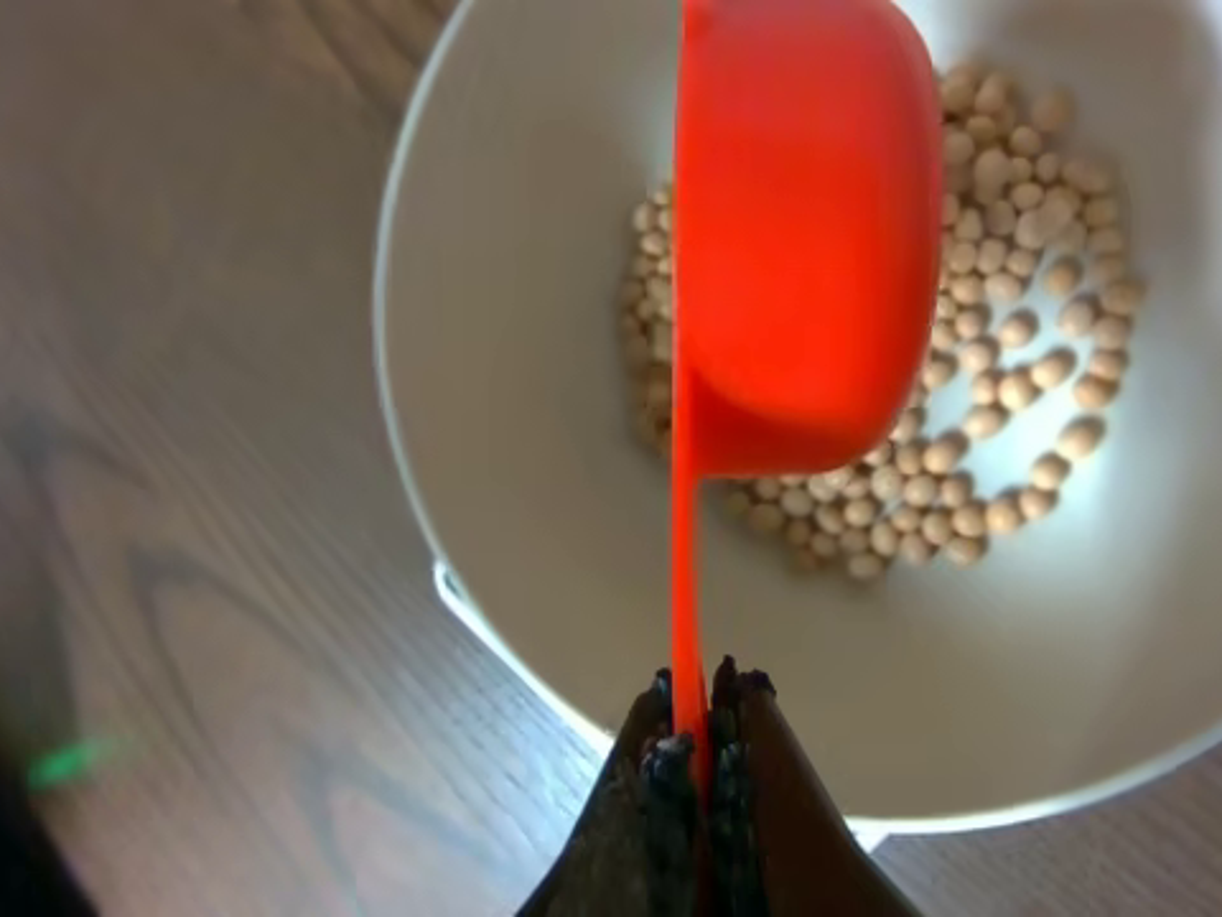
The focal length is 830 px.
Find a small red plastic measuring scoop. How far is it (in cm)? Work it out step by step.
Location: (808, 110)
Edge pixels: (676, 392), (908, 394)
Size in the image = √((908 − 676)² + (394 − 392)²) = 232 px
True size ≈ 2.7 cm
Depth = focal length × true size / size in the image = 830 × 2.7 / 232 = 9.7 cm
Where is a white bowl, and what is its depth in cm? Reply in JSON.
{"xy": [1006, 686], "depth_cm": 14.5}
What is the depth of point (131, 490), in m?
0.343
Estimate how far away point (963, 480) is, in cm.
17.7
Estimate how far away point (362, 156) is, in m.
0.283
